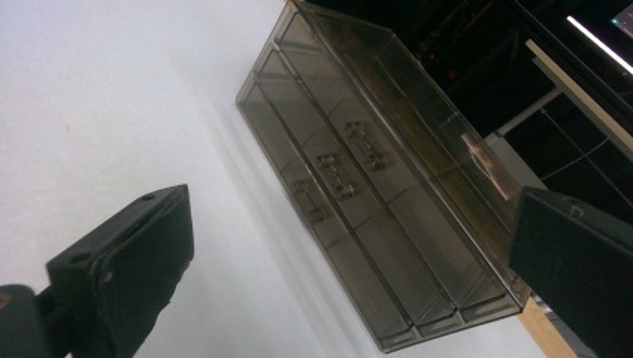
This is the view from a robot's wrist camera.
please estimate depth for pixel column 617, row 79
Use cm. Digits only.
114.2

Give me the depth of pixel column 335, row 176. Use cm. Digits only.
22.4

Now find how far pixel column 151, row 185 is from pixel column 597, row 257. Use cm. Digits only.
21.2

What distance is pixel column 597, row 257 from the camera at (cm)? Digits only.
6.5

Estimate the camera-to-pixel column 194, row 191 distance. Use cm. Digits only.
21.7

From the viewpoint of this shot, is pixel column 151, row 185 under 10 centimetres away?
no

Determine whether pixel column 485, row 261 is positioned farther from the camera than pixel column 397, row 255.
no

